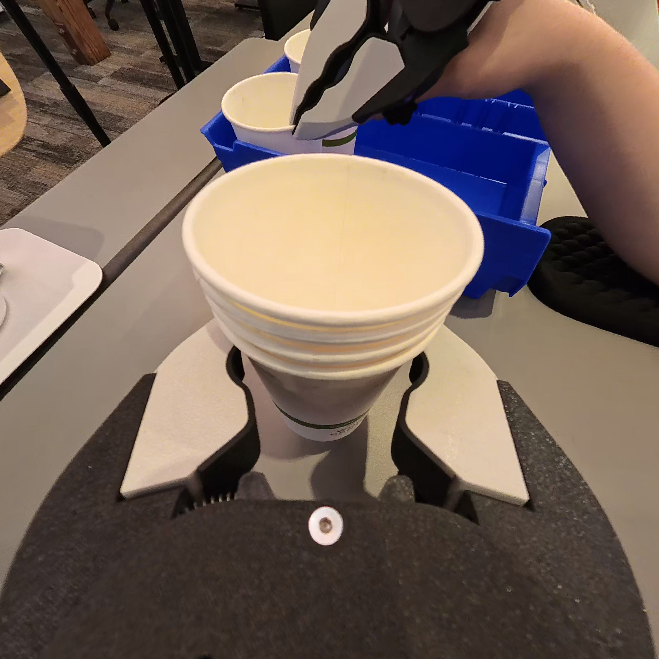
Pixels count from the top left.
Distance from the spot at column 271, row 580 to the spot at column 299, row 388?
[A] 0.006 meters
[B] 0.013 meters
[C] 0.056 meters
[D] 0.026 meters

[C]

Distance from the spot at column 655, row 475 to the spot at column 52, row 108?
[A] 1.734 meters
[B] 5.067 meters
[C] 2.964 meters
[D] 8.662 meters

[C]

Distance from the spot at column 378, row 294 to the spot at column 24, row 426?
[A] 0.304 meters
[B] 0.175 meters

[A]

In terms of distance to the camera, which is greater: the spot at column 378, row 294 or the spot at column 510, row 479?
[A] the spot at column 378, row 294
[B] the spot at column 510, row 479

[A]

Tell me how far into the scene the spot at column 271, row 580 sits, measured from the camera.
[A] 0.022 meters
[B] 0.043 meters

[B]

